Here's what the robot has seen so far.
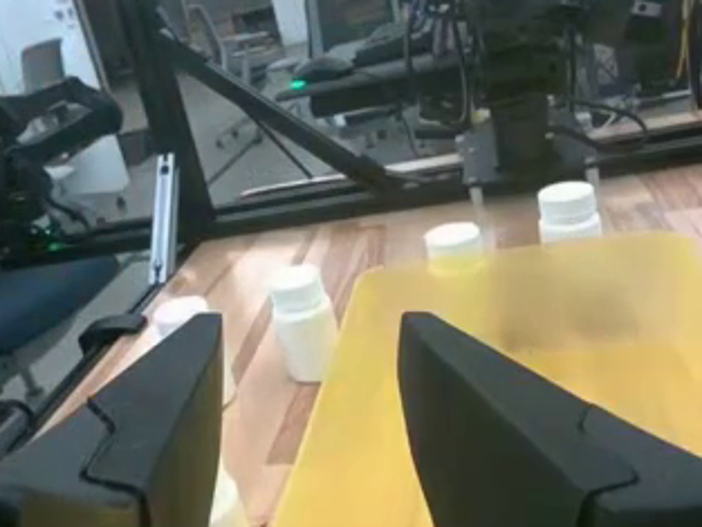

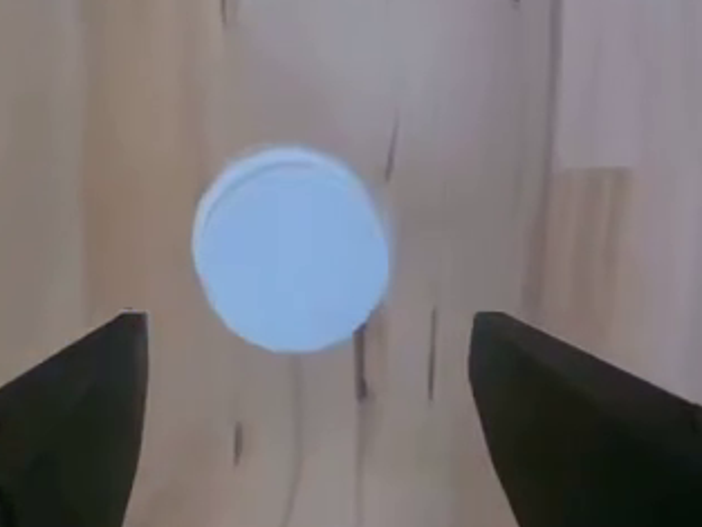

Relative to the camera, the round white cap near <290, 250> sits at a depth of 5.3 in.
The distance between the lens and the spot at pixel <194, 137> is 7.7 in.
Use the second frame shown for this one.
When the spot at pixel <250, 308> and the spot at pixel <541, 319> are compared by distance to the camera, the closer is the spot at pixel <250, 308>.
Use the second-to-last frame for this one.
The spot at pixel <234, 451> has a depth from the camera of 17.2 in.
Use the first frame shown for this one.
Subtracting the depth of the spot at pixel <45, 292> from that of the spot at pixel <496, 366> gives -66.6 in.
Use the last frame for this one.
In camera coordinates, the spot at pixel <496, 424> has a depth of 4.0 in.
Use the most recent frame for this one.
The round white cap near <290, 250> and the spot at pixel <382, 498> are 4.6 in apart.
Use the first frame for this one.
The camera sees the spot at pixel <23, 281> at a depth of 73.0 in.
